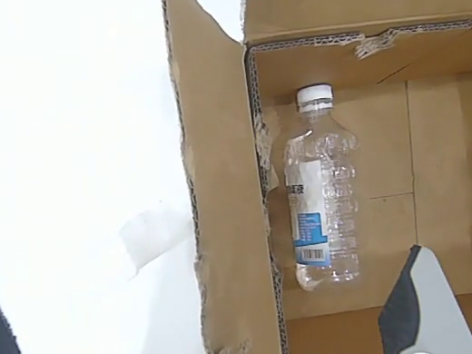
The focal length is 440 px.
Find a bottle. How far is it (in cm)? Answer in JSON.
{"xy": [318, 156], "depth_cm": 37.8}
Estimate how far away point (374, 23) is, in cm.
26.1
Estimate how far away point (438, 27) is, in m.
0.27
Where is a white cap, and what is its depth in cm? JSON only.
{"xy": [314, 93], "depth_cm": 37.9}
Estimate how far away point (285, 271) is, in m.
0.44
